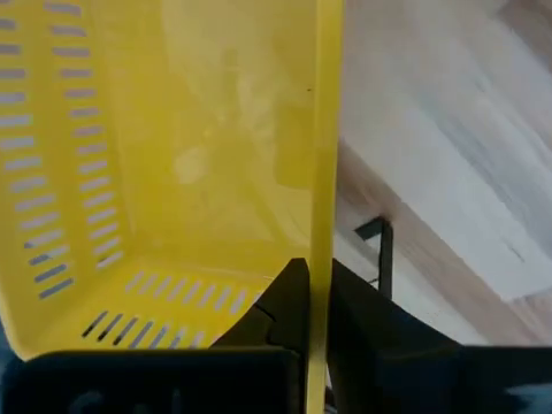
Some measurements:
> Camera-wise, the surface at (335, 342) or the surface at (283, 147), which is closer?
surface at (335, 342)
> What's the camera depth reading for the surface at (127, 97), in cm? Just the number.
17.8
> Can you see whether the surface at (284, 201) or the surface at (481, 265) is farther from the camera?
surface at (481, 265)
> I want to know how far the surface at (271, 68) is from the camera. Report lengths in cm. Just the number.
16.5
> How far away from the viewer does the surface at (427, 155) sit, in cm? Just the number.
21.3
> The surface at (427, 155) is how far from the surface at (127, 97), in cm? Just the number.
16.3
